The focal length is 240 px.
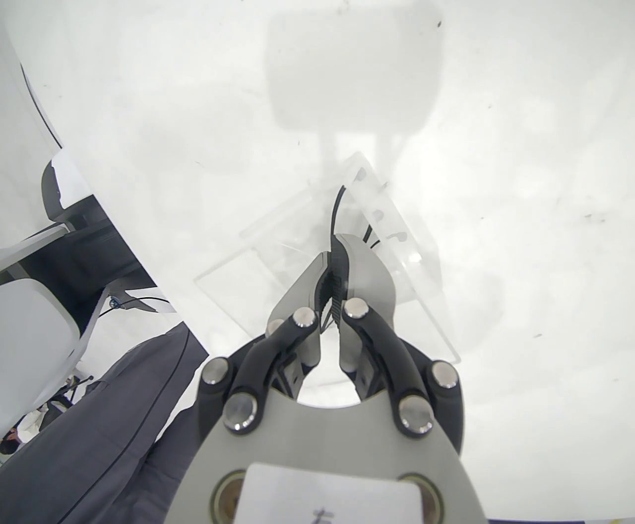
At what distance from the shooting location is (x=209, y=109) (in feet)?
0.364

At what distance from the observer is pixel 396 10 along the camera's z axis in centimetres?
8.0

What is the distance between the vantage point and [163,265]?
0.180 meters

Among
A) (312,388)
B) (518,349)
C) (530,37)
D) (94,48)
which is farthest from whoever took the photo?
(312,388)

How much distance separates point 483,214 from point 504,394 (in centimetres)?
14.5

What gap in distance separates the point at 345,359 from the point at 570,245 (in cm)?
11.5

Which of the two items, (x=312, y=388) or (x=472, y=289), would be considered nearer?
(x=472, y=289)

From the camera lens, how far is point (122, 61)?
10.6 cm

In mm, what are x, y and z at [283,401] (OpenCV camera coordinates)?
(-11, 40, 62)

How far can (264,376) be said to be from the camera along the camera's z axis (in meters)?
0.067

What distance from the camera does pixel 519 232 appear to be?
0.360 ft

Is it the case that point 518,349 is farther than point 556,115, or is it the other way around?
point 518,349

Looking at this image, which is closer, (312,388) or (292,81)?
(292,81)

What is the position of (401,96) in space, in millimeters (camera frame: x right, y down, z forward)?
(29, -61, 93)

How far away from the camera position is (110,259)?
0.667 meters

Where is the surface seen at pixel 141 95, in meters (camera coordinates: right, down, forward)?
(-0.095, -0.079, 0.114)

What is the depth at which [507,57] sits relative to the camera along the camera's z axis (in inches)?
3.15

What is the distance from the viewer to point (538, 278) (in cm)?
11.9

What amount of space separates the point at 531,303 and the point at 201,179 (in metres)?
0.193

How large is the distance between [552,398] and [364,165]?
207 millimetres

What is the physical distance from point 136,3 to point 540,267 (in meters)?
0.225

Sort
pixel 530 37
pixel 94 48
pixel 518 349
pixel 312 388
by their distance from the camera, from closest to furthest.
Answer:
pixel 530 37
pixel 94 48
pixel 518 349
pixel 312 388

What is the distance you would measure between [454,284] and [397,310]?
0.037m
